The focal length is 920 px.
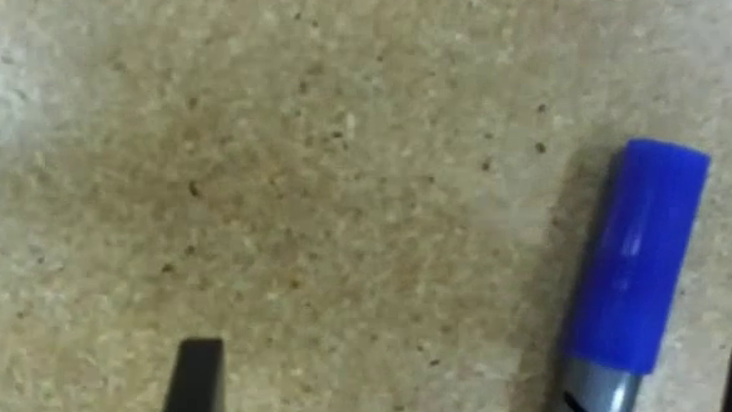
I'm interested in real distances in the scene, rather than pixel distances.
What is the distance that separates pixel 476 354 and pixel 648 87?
0.223 ft

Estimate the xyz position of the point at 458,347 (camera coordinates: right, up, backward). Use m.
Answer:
(0.020, -0.030, -0.196)

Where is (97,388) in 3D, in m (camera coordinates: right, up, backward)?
(-0.053, -0.036, -0.178)

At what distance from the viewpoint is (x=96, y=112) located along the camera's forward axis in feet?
0.577

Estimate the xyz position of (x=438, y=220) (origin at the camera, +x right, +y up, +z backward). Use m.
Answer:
(0.015, -0.003, -0.193)

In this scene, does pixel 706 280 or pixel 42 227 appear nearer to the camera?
pixel 42 227

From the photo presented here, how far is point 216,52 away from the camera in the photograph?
0.181 metres

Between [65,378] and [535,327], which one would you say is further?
[535,327]

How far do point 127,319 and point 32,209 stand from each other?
28mm

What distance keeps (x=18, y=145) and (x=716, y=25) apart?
14.7 centimetres

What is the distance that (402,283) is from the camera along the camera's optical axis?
19.2cm

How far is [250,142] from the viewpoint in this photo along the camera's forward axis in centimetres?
18.3

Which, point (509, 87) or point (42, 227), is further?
point (509, 87)

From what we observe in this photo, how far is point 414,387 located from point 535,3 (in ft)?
0.275

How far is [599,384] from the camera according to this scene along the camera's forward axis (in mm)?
187

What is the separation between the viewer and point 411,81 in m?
0.191

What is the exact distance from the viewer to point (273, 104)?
0.184 metres

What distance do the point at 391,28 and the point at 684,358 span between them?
98 mm

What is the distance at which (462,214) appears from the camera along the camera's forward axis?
19.5cm

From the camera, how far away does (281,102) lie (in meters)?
0.184

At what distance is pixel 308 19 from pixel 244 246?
47 mm
